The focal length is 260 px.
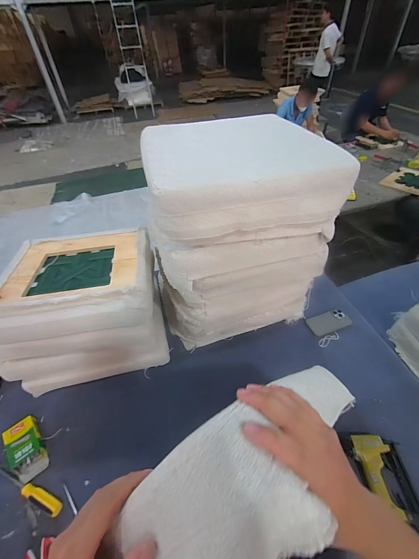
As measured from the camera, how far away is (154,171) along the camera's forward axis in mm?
556

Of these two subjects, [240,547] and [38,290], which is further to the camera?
[38,290]

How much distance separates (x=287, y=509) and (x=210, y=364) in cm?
74.9

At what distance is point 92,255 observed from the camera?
2.897 feet

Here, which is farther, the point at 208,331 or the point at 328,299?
the point at 328,299

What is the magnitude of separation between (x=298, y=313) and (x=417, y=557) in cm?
73.5

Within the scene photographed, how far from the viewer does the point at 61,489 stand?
67.5 cm

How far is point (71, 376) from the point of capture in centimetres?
83.3

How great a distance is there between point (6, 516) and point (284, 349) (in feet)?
2.987

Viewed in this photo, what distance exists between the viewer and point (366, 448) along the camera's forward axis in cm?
67.7

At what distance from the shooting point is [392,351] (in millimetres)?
935

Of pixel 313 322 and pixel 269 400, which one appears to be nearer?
pixel 269 400

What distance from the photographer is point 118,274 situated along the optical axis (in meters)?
0.771

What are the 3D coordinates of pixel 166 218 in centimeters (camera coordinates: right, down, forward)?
(-8.8, -12.4, 52.5)

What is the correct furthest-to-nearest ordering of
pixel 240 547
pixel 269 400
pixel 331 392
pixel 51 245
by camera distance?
1. pixel 51 245
2. pixel 331 392
3. pixel 269 400
4. pixel 240 547

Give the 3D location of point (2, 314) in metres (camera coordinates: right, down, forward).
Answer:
(-0.520, 0.088, 0.647)

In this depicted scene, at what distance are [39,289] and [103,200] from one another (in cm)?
168.8

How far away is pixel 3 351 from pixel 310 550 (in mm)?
846

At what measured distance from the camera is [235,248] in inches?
24.88

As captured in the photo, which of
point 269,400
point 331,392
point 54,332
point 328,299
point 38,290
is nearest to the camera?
point 269,400

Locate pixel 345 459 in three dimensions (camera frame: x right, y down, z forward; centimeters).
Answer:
(14.9, 19.8, 28.4)

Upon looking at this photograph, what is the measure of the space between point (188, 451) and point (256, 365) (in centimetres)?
75.0

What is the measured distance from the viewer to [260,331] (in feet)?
3.291
